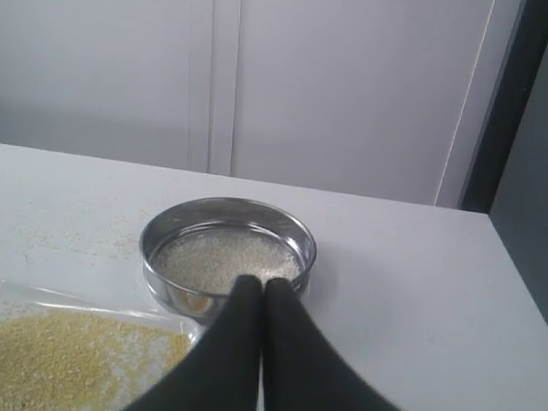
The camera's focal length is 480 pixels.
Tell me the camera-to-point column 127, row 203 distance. It's 734 mm away.
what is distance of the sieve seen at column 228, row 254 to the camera It's about 620 mm away.
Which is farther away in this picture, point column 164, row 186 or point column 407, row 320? Point column 164, row 186, by depth.
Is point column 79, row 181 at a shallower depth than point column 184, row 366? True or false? false
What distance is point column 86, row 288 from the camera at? I'd estimate 553 mm.
